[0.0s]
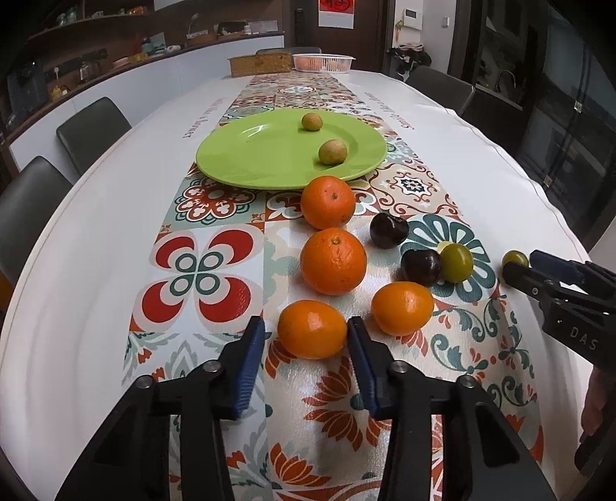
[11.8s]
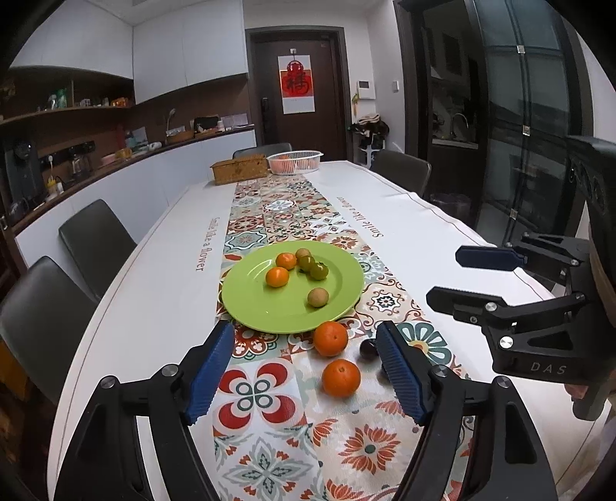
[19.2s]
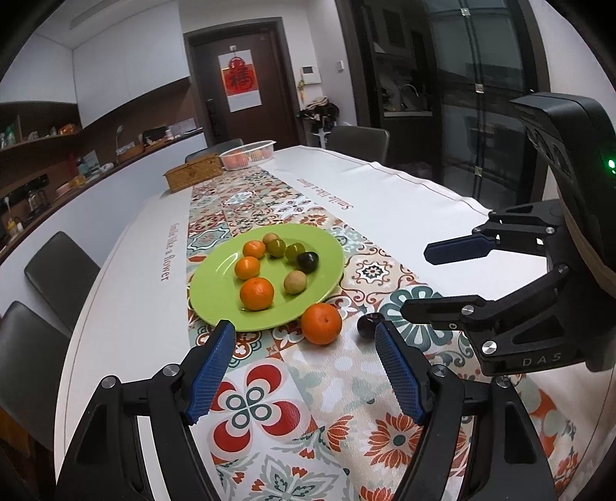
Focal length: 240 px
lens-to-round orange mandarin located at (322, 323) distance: 211 mm.
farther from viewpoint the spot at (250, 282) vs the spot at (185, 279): The spot at (185, 279).
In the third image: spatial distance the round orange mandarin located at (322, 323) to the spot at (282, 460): 129 mm.
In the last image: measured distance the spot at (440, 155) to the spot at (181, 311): 1595 mm.
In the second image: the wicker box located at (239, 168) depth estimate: 978 mm.
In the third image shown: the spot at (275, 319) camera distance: 239 mm.
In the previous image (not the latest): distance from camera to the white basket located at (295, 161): 957 mm.
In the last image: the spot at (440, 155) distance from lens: 1234 mm.
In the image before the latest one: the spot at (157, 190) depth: 1551 mm.
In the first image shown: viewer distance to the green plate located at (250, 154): 245 mm.
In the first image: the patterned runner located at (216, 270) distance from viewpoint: 157 mm.
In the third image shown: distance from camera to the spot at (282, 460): 138 mm.
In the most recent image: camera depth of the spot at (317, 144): 2133 mm.
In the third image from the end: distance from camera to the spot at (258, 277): 154 mm.
